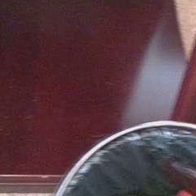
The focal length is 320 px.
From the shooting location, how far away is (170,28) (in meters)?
0.659

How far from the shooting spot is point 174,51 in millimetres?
624

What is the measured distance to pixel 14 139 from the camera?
1.604 ft

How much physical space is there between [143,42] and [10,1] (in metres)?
0.265

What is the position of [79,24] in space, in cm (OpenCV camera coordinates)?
(-3.4, -13.8, 63.4)

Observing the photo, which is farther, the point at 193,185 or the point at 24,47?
the point at 24,47

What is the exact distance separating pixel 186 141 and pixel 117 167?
78 millimetres

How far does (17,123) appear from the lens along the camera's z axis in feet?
1.655

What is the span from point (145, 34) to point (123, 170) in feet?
1.203

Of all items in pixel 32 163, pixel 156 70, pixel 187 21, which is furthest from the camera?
pixel 187 21

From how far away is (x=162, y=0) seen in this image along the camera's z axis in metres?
0.702

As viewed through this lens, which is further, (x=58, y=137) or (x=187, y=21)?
(x=187, y=21)

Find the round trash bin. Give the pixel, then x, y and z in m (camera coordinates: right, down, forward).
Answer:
(114, 147), at (0.015, 0.045, 0.286)

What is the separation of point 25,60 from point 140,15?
253 millimetres

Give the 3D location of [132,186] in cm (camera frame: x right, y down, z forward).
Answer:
(4.5, 11.7, 40.8)

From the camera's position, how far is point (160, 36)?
64.2 cm

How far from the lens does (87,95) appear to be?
0.545m

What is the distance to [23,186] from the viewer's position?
0.496 metres
